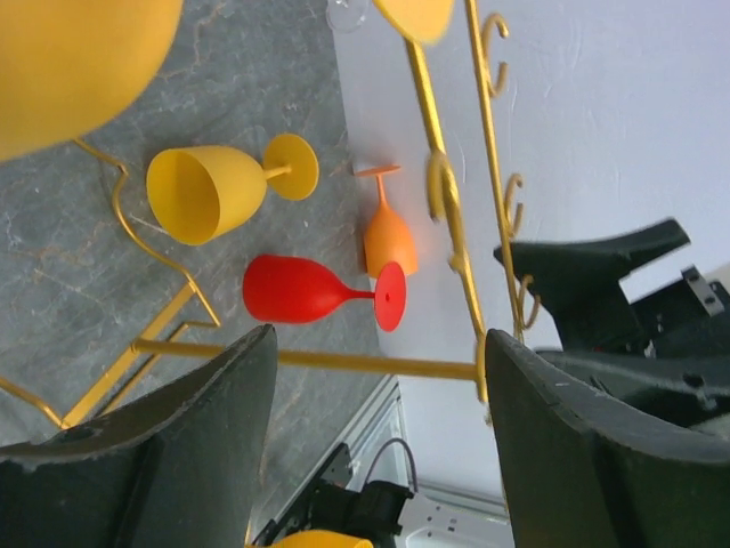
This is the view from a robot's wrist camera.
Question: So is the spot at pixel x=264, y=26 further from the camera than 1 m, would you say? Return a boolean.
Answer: False

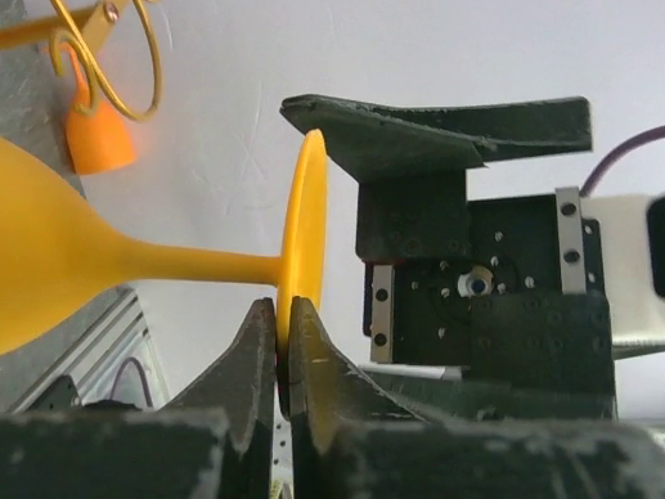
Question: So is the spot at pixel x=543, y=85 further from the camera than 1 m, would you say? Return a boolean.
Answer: False

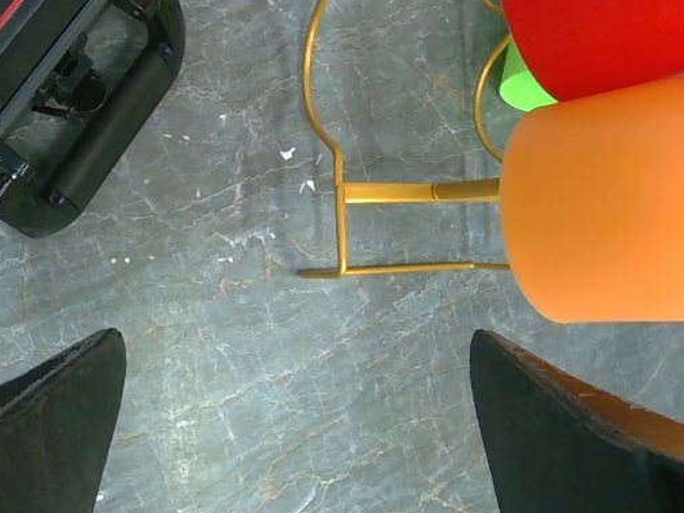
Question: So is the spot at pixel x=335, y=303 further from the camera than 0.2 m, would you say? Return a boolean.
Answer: True

